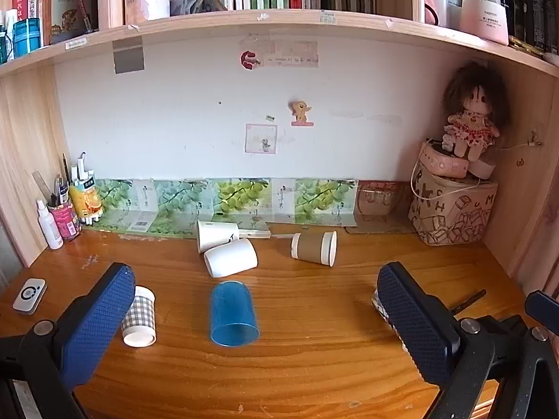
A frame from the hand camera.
### Find the distance between the blue cup located at 233,316 and the camera. Use centimetres. Leave out the unit.
38.6

### Need to know how long the white cup located at 230,258 is before moving on. Use centimetres. Leave out the unit.
9.4

### Guess how far the doll located at 477,105 is from the lens. Use centimetres. Leave out the unit.
47.1

